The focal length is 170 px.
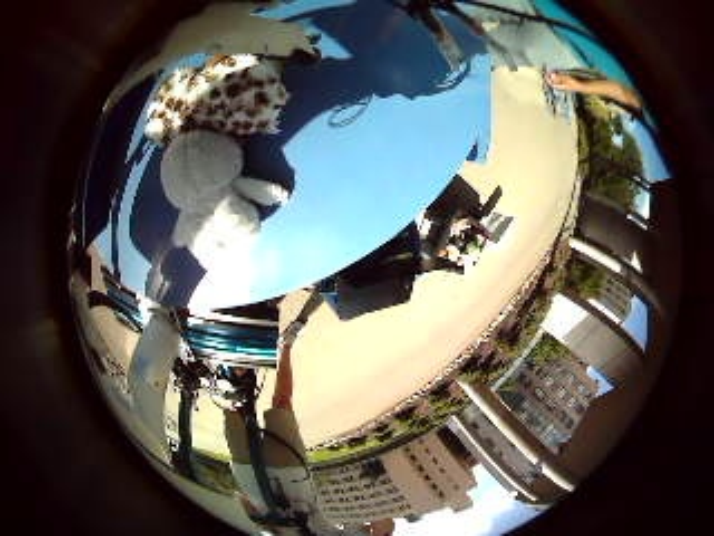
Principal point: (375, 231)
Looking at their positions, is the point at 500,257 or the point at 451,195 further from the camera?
the point at 500,257

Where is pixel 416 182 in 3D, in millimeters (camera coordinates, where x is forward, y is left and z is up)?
(250, -68, 103)

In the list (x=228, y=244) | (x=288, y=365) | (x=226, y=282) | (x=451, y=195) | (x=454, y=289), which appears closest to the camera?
(x=228, y=244)

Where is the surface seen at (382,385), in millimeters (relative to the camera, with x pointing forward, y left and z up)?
(2339, -161, -2316)

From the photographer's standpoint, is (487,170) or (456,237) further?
(487,170)

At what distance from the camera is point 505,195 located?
164.3 cm

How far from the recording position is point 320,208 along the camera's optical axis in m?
0.212

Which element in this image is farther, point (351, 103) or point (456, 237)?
point (456, 237)

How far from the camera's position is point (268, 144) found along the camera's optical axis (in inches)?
6.11

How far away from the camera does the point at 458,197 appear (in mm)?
1232

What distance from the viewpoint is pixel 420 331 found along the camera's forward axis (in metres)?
1.989

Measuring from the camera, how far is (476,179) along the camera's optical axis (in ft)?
4.439

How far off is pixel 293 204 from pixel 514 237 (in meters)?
3.037

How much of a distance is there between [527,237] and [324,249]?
3.715m

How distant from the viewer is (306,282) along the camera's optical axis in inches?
9.63

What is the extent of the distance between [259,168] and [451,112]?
0.308 m

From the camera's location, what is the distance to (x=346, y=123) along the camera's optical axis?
7.09 inches

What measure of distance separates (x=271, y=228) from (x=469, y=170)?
1.603 meters

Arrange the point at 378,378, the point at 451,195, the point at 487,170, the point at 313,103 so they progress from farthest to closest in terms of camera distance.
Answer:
1. the point at 378,378
2. the point at 487,170
3. the point at 451,195
4. the point at 313,103

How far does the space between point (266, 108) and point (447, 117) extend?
27.0 centimetres

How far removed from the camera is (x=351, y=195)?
22.1cm

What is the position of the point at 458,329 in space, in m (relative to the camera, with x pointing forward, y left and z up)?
(2.522, -1.462, -1.399)

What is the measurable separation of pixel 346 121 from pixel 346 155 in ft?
0.144
